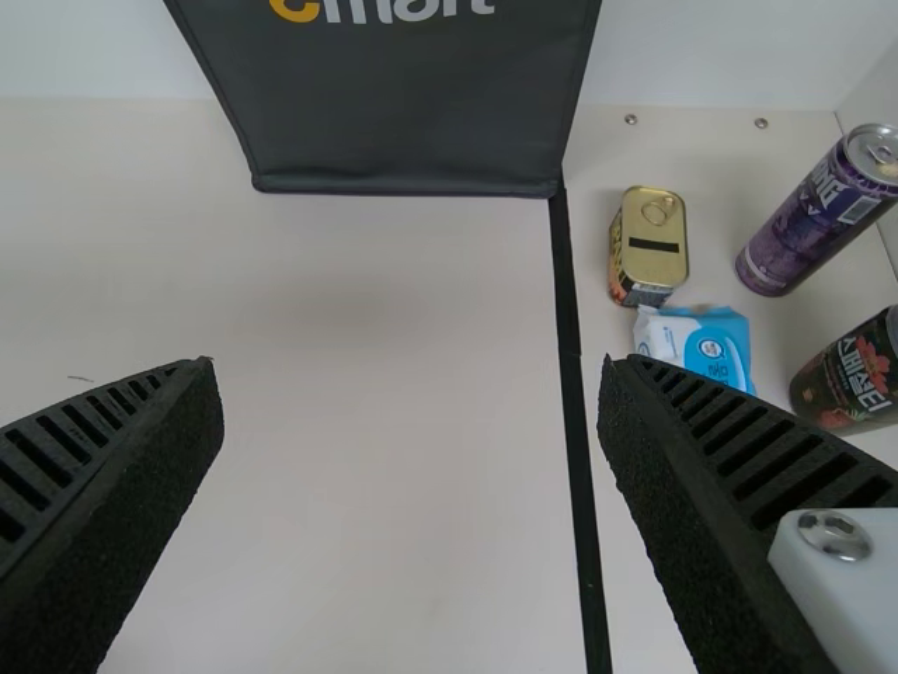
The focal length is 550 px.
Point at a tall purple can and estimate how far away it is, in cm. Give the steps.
Pixel: (849, 188)
Edges: (800, 186), (852, 237)
Span in the image = √((852 − 800)² + (237 − 186)²) = 73 px
Physical span ≈ 5.4 cm
Distance from the camera = focal length × physical span ÷ span in the image = 550 × 5.4 ÷ 73 = 40.7 cm
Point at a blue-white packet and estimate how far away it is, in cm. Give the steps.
Pixel: (706, 343)
Edges: (638, 313), (750, 354)
Span in the image = √((750 − 638)² + (354 − 313)²) = 119 px
Physical span ≈ 9.0 cm
Distance from the camera = focal length × physical span ÷ span in the image = 550 × 9.0 ÷ 119 = 41.6 cm
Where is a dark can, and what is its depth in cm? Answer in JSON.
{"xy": [846, 386], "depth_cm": 39.4}
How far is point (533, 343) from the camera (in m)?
0.48
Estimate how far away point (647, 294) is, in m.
0.47
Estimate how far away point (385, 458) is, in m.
0.43
